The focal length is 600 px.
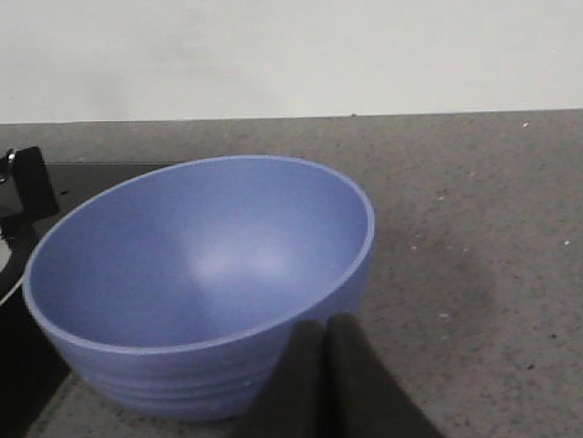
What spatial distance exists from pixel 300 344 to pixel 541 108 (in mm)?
494

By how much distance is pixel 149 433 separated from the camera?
273mm

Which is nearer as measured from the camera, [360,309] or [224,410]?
[224,410]

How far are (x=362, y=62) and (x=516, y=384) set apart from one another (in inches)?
13.54

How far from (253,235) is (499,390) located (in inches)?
5.91

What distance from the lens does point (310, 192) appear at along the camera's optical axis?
31.7cm

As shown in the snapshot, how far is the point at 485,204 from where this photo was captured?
1.301 ft

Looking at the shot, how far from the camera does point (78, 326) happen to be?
273mm

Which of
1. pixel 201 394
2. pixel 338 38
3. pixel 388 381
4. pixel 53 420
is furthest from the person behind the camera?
pixel 338 38

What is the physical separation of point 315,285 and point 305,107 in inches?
11.37

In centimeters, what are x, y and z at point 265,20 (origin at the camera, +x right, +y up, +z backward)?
(-2.3, 17.5, -53.2)

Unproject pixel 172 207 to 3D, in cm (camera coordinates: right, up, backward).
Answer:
(-6.4, 0.7, -33.3)

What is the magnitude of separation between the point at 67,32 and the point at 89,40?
0.070 feet

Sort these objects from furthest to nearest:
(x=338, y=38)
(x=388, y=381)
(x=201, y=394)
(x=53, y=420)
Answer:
(x=338, y=38), (x=53, y=420), (x=201, y=394), (x=388, y=381)

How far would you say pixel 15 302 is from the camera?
35.7 centimetres

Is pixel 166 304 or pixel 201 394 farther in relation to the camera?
pixel 166 304

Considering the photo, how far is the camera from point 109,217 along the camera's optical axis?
31.1 cm

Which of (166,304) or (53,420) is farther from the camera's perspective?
(166,304)

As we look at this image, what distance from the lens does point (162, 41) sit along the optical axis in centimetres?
56.0

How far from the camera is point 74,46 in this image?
0.580 m

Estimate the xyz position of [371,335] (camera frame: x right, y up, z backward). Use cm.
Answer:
(4.1, -5.9, -30.6)

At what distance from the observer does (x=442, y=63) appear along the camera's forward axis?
522 mm

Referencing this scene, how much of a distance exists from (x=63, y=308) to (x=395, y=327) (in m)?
0.156
